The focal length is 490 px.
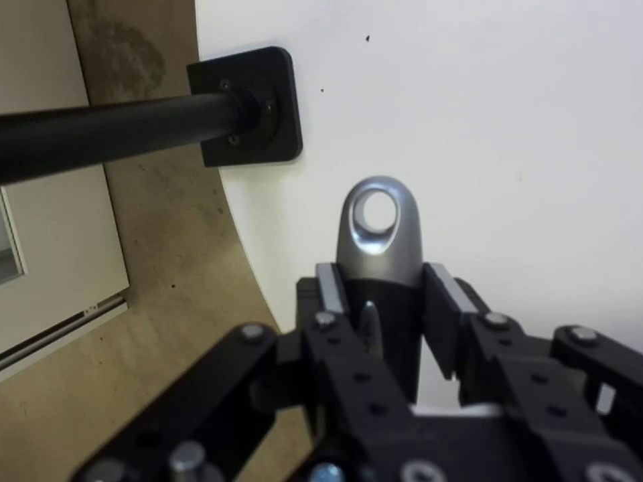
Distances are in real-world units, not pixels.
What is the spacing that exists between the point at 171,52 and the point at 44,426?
1718mm

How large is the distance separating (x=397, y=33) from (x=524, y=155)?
10.1 centimetres

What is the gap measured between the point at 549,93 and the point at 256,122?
0.576 feet

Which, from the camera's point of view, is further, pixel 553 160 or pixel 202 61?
pixel 202 61

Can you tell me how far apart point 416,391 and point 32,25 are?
1431mm

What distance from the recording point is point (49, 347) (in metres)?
1.29

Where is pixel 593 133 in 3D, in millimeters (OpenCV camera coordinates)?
(141, -56, 268)

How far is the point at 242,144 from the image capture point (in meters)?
0.34

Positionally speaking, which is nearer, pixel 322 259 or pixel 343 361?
pixel 343 361

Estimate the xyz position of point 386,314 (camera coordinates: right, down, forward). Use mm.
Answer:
(20, 23, 158)

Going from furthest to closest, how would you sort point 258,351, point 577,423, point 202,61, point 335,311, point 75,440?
point 75,440
point 202,61
point 335,311
point 258,351
point 577,423

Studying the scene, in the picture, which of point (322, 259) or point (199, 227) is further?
point (199, 227)

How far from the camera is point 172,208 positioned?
136.1 centimetres

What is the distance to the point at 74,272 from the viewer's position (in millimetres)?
1337

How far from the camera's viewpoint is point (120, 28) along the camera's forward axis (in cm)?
126.3

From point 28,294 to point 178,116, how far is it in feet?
3.88

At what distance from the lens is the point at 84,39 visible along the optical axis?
1319 millimetres

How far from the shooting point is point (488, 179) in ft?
0.97

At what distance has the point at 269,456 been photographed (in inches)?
58.12

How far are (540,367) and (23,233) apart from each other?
136.2 centimetres

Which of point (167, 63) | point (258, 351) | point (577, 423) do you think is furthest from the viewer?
point (167, 63)

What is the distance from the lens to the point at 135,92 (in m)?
1.30

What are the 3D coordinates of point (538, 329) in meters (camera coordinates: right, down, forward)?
(0.132, 0.054, 0.311)
